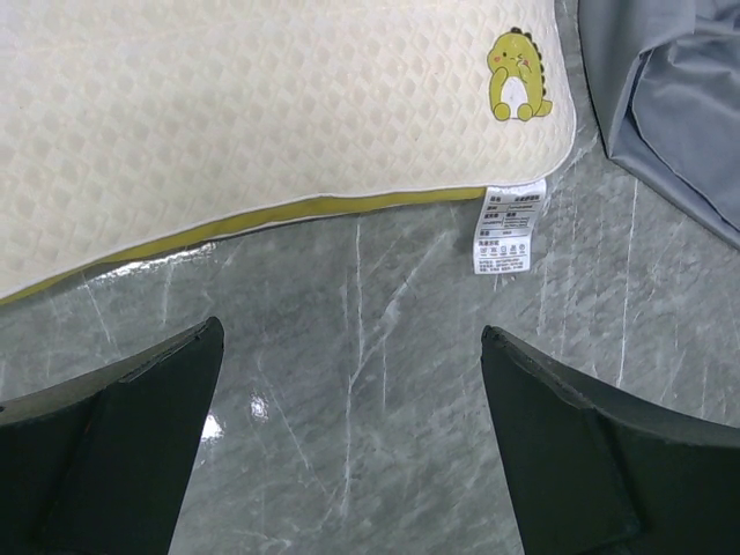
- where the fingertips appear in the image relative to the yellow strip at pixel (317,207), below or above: Below
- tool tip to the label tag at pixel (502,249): 23.4cm
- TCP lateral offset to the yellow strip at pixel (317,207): Left: 3.0cm
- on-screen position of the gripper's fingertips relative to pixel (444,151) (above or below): Below
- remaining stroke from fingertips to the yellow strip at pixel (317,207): 15.0cm
